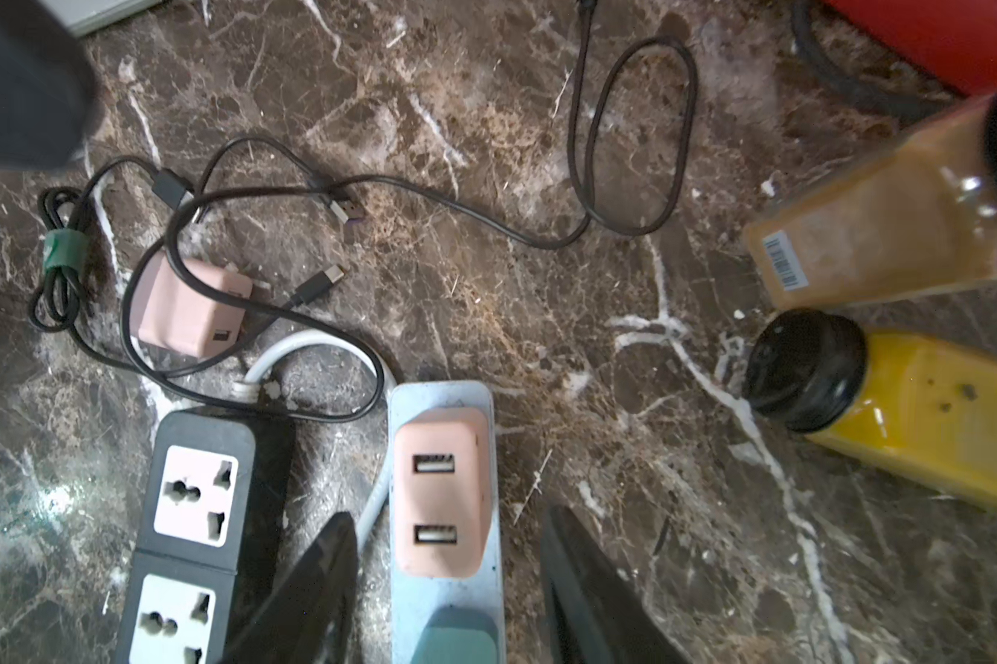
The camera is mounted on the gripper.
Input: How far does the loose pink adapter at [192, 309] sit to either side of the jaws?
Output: My estimate is 121 millimetres left.
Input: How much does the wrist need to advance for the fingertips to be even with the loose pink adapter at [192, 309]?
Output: Looks like 102 millimetres.
